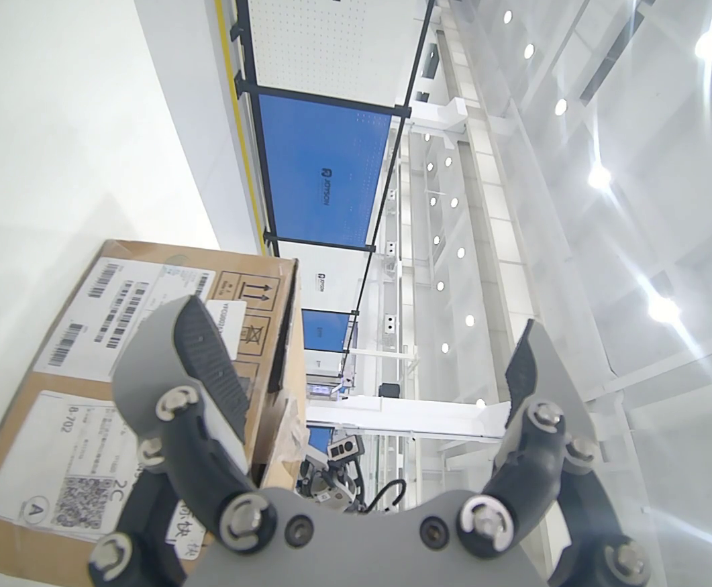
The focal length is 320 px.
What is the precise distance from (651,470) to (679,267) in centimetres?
253.0

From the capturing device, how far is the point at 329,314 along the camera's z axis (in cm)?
419.9

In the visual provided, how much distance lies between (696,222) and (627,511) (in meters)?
3.63

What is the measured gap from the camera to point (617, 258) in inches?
167.49

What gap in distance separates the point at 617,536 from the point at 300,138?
105.00 inches

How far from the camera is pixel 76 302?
0.23 meters

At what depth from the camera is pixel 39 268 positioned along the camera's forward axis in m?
0.21

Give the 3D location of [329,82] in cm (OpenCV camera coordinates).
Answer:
(-17.6, -136.4, 208.8)

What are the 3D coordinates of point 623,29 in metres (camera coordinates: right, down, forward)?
(3.646, -3.635, 3.971)

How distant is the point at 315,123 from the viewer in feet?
7.53

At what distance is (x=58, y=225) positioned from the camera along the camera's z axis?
22.3cm

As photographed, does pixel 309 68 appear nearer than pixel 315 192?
Yes

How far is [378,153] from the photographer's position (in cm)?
243.7

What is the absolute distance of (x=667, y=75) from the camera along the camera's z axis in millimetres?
3551

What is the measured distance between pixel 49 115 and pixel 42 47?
4.0 centimetres

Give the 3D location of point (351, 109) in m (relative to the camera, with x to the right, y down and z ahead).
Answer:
(-0.033, -1.253, 2.201)

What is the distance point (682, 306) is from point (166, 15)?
5.34 m

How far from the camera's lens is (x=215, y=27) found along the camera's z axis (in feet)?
5.54

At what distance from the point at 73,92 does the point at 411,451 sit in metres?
7.43

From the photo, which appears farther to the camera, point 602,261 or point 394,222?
point 394,222

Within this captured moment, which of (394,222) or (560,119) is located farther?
(394,222)

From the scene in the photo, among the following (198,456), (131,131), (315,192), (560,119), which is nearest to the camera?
(198,456)

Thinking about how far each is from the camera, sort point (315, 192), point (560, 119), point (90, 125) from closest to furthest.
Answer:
point (90, 125), point (315, 192), point (560, 119)
